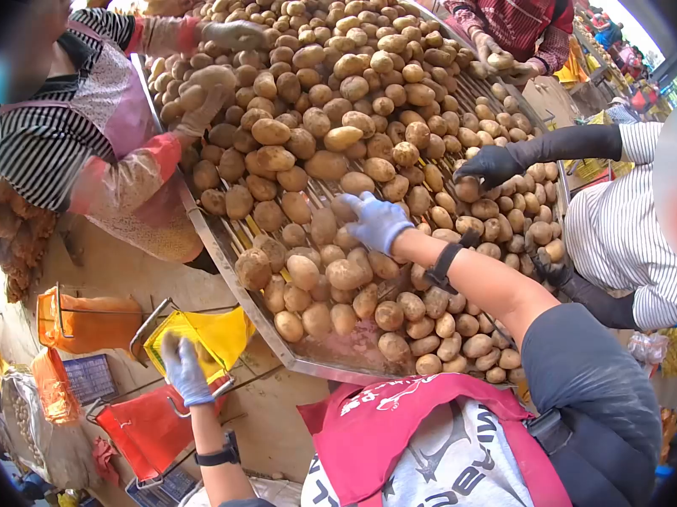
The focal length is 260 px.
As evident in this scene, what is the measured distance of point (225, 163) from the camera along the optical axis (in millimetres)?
491

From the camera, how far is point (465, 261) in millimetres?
327

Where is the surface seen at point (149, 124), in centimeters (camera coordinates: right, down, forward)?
(-43.3, -29.6, 42.4)

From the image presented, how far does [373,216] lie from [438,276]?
14.1 cm

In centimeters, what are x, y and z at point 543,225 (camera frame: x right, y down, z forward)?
(45.9, -6.3, 44.9)

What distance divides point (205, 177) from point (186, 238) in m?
0.36

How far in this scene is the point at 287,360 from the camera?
44.9 cm

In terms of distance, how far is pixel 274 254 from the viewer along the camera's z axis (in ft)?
1.58

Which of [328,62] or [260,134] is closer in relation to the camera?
[260,134]

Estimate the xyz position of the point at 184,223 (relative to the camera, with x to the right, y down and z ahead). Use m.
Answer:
(-0.469, -0.092, 0.689)

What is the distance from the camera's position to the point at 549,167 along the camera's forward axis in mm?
580

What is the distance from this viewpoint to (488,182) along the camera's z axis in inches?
18.37

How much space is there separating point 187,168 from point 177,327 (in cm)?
40.4

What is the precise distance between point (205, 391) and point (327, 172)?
0.46 m

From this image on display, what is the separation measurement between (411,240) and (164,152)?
18.60 inches

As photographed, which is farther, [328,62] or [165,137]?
[328,62]

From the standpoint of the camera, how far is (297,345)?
497mm

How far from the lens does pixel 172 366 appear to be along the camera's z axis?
1.050 ft

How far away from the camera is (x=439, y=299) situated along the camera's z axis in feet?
1.61

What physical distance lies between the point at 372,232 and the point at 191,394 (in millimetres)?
393
